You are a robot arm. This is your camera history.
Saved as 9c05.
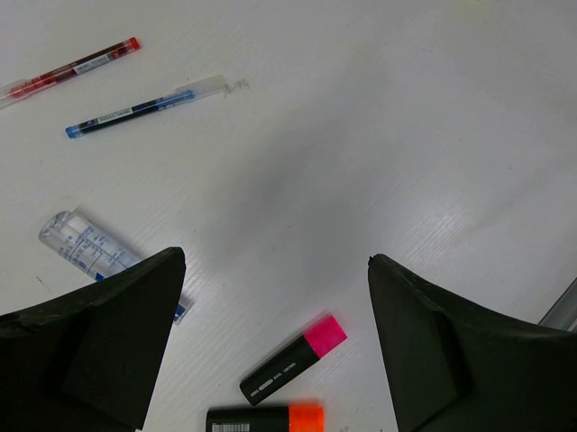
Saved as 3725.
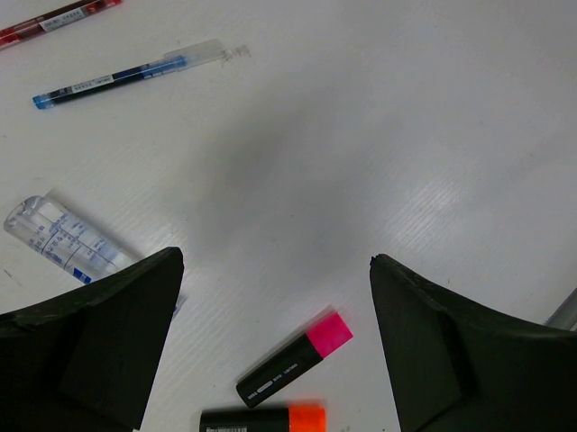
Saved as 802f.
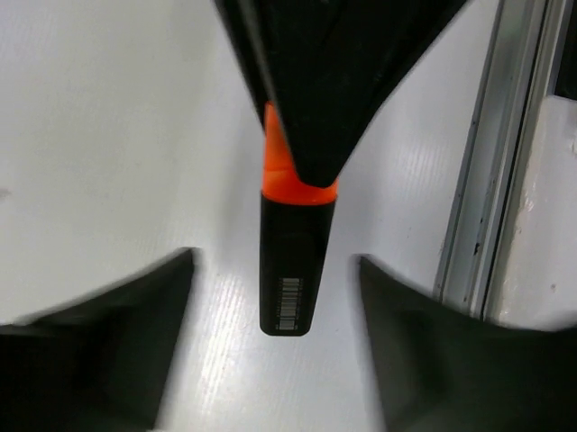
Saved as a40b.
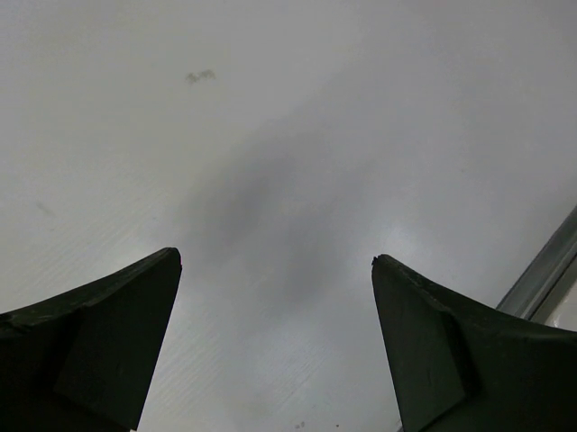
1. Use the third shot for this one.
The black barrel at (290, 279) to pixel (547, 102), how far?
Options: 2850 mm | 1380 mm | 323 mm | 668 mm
323 mm
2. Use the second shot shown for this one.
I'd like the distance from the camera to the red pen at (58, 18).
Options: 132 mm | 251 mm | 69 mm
251 mm
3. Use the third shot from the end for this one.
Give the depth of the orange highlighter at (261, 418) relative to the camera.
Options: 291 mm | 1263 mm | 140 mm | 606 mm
291 mm
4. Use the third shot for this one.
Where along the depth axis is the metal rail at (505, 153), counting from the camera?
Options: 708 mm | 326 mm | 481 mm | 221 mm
326 mm
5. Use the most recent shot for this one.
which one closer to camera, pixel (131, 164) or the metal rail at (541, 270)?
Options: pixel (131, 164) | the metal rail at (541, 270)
pixel (131, 164)
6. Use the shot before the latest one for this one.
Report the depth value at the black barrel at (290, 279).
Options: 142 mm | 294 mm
142 mm
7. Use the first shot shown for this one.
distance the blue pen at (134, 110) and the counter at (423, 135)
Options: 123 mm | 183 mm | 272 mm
272 mm
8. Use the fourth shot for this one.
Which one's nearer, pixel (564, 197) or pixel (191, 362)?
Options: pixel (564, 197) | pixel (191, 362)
pixel (191, 362)
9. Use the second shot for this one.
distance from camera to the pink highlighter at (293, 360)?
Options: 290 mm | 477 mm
290 mm
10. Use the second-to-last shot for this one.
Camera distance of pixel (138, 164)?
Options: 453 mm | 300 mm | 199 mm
300 mm
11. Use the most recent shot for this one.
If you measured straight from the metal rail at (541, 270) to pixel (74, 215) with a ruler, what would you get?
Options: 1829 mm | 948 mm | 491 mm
491 mm
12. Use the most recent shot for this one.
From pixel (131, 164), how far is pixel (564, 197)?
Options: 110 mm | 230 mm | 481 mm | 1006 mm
481 mm
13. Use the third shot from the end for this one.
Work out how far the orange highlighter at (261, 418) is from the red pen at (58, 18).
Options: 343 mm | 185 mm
343 mm
